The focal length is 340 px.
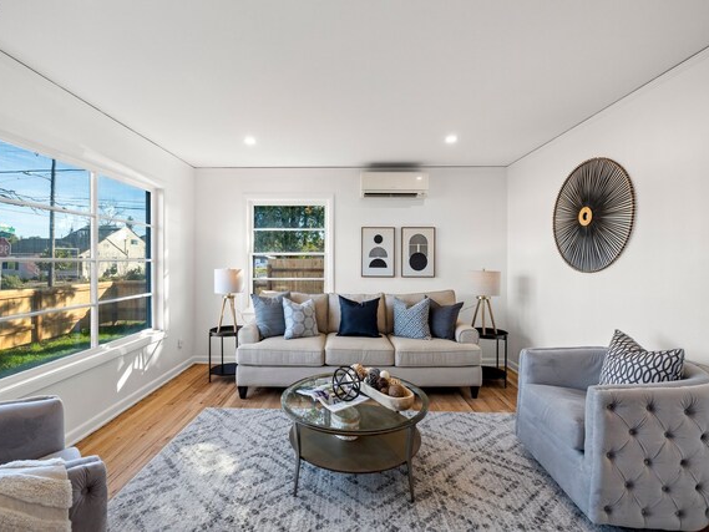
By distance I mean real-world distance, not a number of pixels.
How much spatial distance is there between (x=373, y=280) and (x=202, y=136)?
2.55 meters

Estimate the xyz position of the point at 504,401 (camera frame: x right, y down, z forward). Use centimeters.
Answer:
(142, 130, 335)

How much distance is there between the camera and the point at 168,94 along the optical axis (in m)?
2.46

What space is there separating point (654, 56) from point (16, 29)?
360cm

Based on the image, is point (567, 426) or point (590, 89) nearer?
point (567, 426)

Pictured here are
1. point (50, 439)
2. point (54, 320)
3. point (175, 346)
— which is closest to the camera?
point (50, 439)

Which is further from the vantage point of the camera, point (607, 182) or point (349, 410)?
point (607, 182)

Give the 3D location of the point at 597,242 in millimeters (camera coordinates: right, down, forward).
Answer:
(1979, -192, 2893)

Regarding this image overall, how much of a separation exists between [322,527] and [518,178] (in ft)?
13.1

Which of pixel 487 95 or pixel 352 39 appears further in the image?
pixel 487 95

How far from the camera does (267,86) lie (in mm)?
2376

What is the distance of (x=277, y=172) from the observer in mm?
4409

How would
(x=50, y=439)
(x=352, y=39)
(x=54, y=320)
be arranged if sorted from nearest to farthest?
1. (x=50, y=439)
2. (x=352, y=39)
3. (x=54, y=320)

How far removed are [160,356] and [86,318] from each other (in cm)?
102

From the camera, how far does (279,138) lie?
3.39 meters

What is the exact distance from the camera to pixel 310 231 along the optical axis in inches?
177

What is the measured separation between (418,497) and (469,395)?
5.63 ft

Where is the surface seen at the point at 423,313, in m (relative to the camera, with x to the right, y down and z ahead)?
(0.71, 0.50, 3.66)

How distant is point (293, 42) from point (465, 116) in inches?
64.1

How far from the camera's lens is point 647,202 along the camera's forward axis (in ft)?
8.07

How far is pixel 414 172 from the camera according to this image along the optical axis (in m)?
4.20

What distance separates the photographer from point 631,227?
8.45 feet

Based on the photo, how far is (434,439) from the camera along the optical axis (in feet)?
8.53
